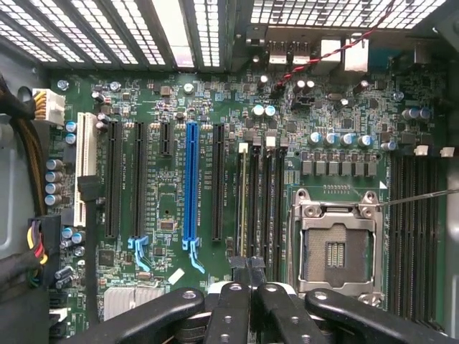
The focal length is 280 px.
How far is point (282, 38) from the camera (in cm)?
21.0
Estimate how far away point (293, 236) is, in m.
0.23
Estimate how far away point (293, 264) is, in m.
0.23
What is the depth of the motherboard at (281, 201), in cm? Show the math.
Actual span ≈ 31.7 cm
Endpoints: (46, 203), (440, 200)
Apparent span = √((440 − 46)² + (203 − 200)²) = 394 px
Distance from the camera = focal length × actual span ÷ apparent span = 280 × 31.7 ÷ 394 = 22.5 cm
